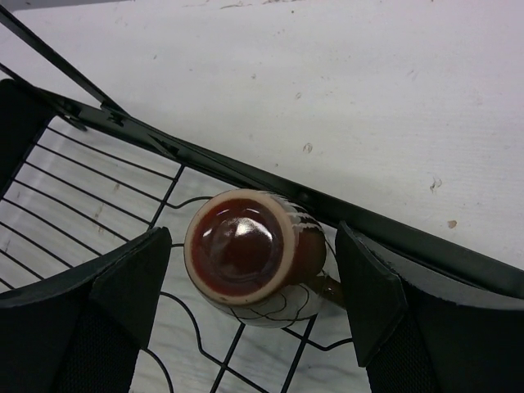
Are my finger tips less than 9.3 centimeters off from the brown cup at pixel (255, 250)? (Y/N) Y
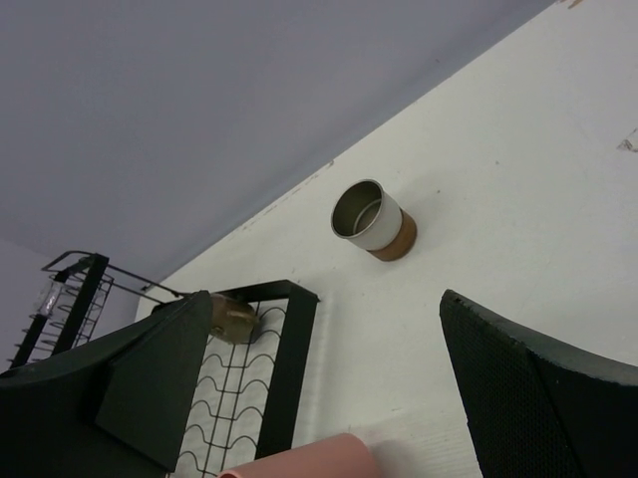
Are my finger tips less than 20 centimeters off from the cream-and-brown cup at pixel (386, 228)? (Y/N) N
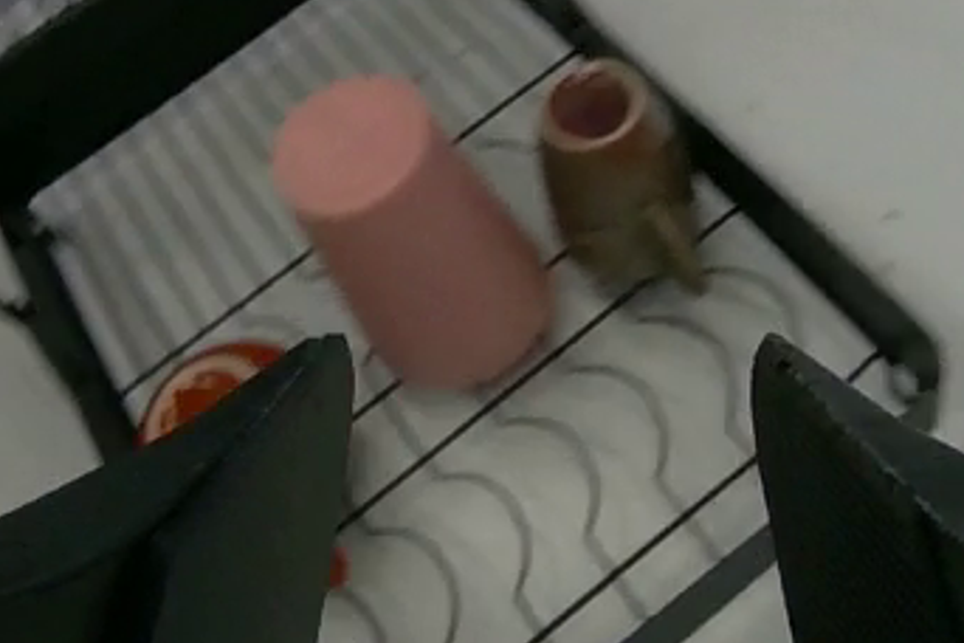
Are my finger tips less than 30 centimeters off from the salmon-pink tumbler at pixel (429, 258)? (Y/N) Y
